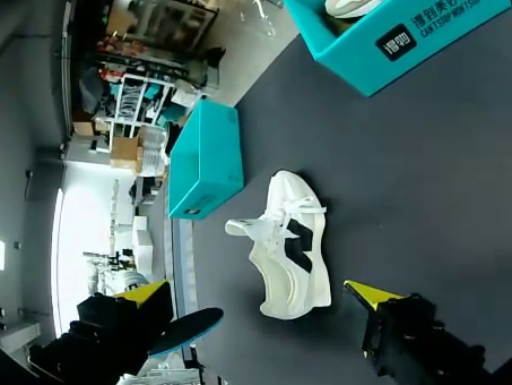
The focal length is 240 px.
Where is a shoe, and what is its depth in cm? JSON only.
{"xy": [285, 236], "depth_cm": 40.3}
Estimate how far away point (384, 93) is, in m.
0.34
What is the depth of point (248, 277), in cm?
63.0
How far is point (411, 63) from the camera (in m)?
0.28
